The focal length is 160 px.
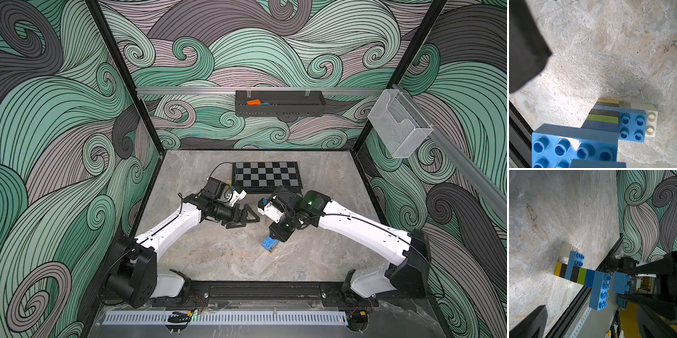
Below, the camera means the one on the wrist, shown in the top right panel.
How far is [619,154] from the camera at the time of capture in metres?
0.254

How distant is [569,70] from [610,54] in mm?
64

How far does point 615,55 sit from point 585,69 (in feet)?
0.156

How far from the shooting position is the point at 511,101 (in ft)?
0.872

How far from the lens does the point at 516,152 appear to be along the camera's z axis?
0.915ft

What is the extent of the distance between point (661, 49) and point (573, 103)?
146mm

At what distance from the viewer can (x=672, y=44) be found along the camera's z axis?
0.736 ft

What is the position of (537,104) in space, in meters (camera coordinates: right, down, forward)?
(-0.088, 0.031, 0.261)

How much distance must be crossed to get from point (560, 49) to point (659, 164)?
222mm

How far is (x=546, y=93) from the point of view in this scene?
0.257 metres

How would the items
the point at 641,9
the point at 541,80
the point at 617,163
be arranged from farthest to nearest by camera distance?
1. the point at 541,80
2. the point at 641,9
3. the point at 617,163

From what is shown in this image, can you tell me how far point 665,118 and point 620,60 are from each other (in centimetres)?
10.2

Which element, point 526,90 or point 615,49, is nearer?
point 615,49

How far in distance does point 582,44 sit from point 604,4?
57 millimetres

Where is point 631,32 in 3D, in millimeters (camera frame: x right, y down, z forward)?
(53, -65, 229)

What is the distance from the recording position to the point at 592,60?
24.1 centimetres

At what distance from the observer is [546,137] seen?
117 millimetres

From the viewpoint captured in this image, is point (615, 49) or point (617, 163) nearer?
point (617, 163)

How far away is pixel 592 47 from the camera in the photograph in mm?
238

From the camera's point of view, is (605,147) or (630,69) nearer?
(605,147)

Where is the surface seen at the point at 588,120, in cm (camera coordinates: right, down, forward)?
(-0.4, 3.3, 15.6)

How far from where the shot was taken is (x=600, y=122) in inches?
6.04

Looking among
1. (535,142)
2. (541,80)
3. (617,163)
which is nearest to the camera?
(617,163)
